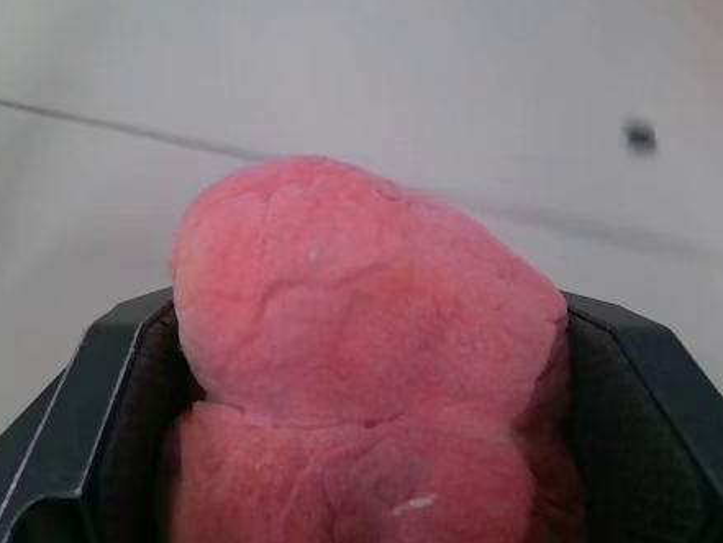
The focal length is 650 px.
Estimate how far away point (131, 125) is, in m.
0.202
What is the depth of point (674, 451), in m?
0.061
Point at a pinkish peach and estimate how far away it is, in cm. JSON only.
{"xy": [361, 415], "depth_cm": 6.8}
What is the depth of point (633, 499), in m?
0.067
